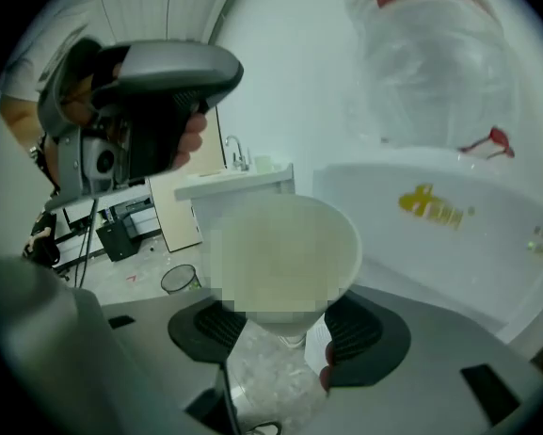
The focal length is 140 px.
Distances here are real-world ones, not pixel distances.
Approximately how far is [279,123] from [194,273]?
37.65 inches

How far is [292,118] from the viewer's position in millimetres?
518

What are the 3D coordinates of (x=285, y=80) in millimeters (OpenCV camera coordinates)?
(49, -600, 469)

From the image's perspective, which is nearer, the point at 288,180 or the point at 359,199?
the point at 359,199

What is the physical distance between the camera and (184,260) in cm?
133.1

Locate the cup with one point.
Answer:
(283, 253)

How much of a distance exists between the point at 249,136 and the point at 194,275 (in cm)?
96.5

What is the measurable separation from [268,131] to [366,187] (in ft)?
2.373

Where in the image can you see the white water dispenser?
(452, 218)

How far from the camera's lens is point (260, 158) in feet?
2.018

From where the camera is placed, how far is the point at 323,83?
13.51 inches

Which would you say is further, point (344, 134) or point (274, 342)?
point (274, 342)

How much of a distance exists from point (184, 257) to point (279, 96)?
1.602 meters

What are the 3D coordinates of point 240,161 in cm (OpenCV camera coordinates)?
(-22.4, -39.4, 95.7)

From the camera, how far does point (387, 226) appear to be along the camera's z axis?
0.375ft

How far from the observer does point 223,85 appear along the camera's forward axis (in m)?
0.076

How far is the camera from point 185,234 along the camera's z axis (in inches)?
61.74

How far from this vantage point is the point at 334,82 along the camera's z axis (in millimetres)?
310

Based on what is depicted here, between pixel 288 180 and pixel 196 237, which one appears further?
pixel 196 237
